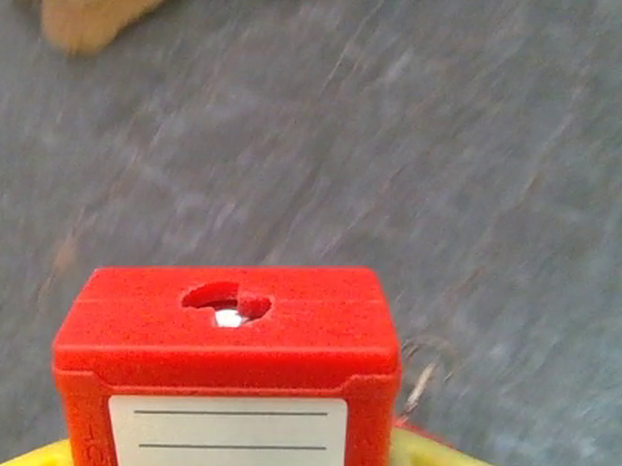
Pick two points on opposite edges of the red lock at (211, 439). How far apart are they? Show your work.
Actual size ≈ 3.8 cm
Opposite edges: (70, 439), (388, 439)
Size in pixels = 388 − 70 = 318 px
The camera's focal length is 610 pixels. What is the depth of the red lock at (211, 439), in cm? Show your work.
Distance = focal length × actual size ÷ size in pixels = 610 × 3.8 ÷ 318 = 7.3 cm
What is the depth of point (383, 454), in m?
0.071
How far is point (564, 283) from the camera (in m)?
0.257
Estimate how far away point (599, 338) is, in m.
0.243
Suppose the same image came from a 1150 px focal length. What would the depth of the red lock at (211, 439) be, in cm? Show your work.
Distance = focal length × actual size ÷ size in pixels = 1150 × 3.8 ÷ 318 = 13.7 cm
